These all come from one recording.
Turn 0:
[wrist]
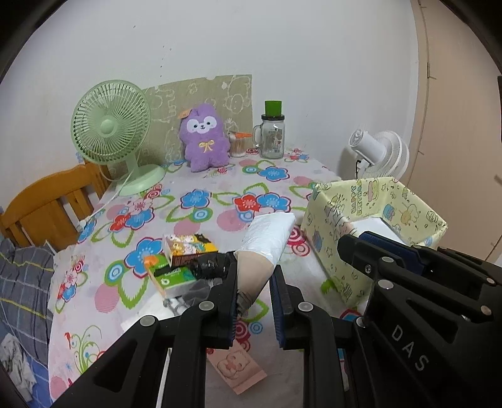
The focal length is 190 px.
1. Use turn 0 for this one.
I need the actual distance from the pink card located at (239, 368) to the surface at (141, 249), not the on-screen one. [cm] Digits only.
26.5
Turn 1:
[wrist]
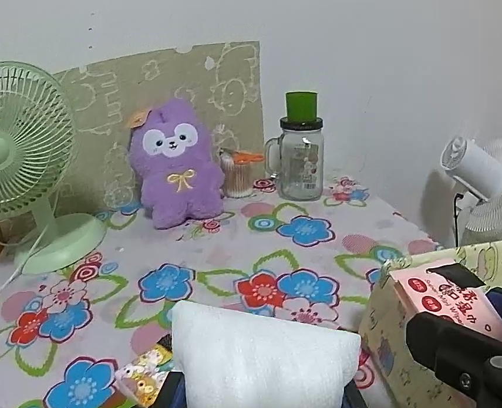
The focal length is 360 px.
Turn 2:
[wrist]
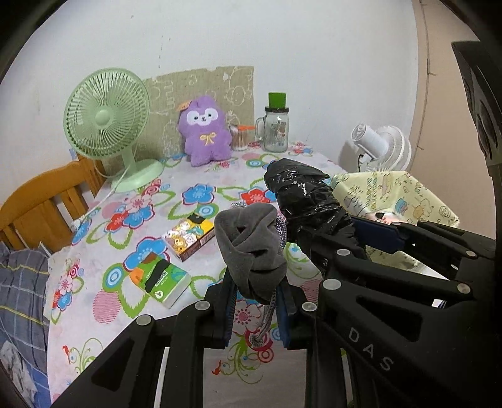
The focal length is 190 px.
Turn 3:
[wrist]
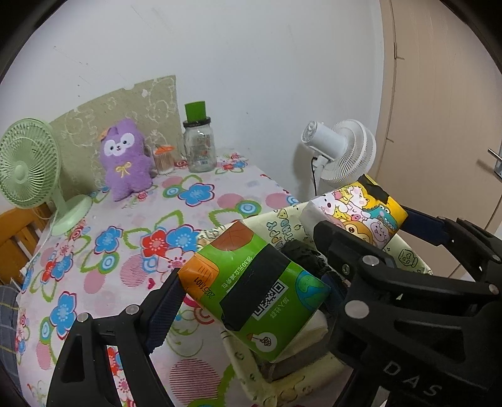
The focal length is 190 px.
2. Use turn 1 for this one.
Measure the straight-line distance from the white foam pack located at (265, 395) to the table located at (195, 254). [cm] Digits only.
41.8
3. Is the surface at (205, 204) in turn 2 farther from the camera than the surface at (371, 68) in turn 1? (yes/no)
No.
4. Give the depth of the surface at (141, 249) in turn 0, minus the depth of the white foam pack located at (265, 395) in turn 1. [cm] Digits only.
21.8
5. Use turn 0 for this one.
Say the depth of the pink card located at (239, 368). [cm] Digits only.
16.1
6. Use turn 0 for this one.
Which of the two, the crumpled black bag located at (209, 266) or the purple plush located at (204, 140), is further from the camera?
purple plush
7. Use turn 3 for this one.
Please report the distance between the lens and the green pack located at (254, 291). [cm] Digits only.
9.6
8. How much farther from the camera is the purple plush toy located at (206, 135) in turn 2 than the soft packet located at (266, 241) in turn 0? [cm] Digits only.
36.2
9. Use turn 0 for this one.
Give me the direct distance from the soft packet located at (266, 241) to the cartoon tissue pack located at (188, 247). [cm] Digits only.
17.1
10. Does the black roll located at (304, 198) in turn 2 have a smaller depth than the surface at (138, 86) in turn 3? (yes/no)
Yes.
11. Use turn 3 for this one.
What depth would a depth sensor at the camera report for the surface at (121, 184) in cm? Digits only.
39.7
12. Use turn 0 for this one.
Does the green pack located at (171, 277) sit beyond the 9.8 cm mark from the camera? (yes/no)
Yes.
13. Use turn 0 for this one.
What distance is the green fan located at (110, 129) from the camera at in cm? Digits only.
31.4
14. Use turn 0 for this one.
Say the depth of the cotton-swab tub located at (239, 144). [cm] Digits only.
59.9
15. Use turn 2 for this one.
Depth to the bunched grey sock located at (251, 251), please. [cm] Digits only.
9.1
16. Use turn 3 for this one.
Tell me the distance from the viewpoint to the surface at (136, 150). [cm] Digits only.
41.2
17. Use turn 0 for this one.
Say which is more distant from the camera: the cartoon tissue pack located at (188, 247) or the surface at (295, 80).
surface at (295, 80)
